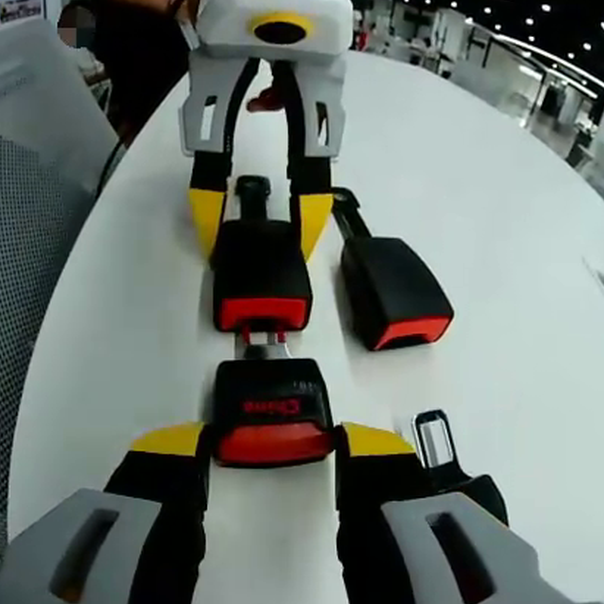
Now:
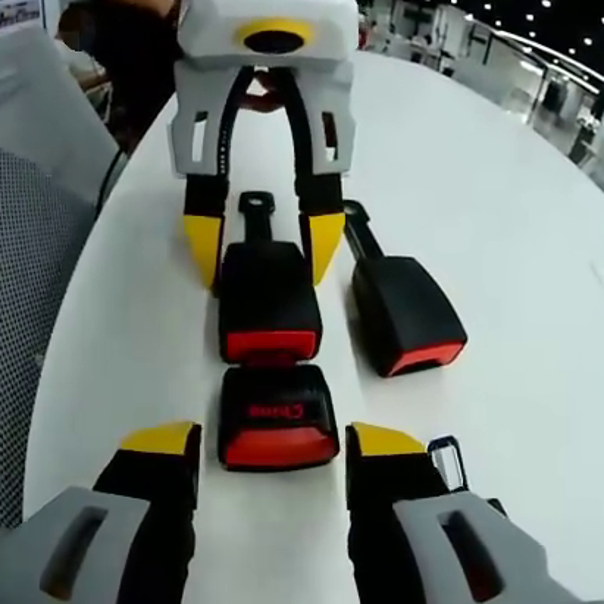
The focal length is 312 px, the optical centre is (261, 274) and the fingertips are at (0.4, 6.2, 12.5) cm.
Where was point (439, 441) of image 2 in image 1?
[428, 415]
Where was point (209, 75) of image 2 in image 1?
[220, 63]
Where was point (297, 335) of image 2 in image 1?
[288, 303]
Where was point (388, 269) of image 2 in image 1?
[376, 248]
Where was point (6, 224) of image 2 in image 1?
[5, 209]
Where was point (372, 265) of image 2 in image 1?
[360, 243]
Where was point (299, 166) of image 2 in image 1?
[292, 151]
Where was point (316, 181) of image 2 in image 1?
[307, 163]
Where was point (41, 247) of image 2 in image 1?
[38, 233]
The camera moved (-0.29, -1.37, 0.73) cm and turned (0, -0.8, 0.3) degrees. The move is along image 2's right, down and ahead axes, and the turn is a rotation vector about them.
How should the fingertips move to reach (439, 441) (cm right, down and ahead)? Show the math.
Same point in image 1: (428, 415)
Lens distortion: too large to triangulate
Depth by eye: about 13.1 cm
Right of the camera: about 9.7 cm
Down from the camera: about 9.1 cm
Offset = (right, down, depth) - fingertips = (9.7, 9.1, 13.1) - (0.4, 6.2, 12.5) = (9.3, 2.9, 0.6) cm
Between the fingers? no
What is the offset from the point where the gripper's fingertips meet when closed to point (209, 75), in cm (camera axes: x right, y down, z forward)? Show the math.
Same point in image 1: (220, 63)
Lens distortion: too large to triangulate
Depth by eye: about 13.7 cm
Right of the camera: about -2.7 cm
Down from the camera: about -10.3 cm
Offset = (right, down, depth) - fingertips = (-2.7, -10.3, 13.7) - (0.4, 6.2, 12.5) = (-3.1, -16.5, 1.2) cm
Between the fingers? no
